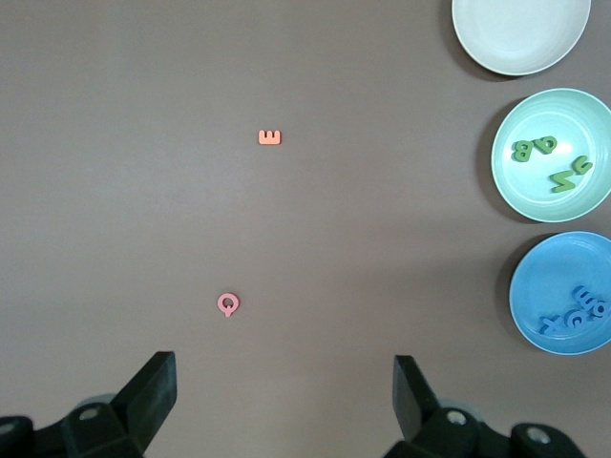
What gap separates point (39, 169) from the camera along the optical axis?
0.578 m

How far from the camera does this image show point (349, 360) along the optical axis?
0.610 metres

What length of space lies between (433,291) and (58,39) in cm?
70.0

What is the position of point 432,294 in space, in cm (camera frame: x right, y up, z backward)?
(20.1, -9.9, -59.8)

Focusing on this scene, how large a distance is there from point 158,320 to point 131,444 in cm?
55.5

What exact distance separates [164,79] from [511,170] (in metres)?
0.551

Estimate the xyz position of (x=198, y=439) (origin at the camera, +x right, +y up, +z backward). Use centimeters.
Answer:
(-18.8, -35.2, -62.7)

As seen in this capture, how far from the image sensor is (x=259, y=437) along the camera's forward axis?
626mm

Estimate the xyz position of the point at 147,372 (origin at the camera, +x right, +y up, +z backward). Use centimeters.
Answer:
(-5.9, -5.2, -13.6)

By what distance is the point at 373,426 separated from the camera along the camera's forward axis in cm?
62.3

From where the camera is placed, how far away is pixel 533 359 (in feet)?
1.998

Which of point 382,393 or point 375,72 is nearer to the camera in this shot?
point 375,72

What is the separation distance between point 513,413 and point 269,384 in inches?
16.30

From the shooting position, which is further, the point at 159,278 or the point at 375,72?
the point at 159,278

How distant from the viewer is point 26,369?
24.20 inches

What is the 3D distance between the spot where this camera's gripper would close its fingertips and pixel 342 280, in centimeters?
43.6

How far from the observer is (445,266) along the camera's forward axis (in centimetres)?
59.3

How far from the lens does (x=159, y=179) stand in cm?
57.9

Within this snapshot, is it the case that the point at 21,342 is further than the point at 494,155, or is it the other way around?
the point at 21,342

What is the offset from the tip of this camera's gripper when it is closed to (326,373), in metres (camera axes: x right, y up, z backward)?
(0.041, -0.171, -0.448)

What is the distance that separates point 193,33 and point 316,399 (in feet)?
2.011

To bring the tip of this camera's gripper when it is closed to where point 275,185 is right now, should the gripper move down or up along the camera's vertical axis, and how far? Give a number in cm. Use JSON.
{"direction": "up", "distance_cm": 13.7}

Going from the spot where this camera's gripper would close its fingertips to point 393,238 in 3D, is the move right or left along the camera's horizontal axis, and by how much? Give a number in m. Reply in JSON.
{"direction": "right", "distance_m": 0.146}

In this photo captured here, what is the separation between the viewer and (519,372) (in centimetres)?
61.1

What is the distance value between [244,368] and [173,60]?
501 millimetres
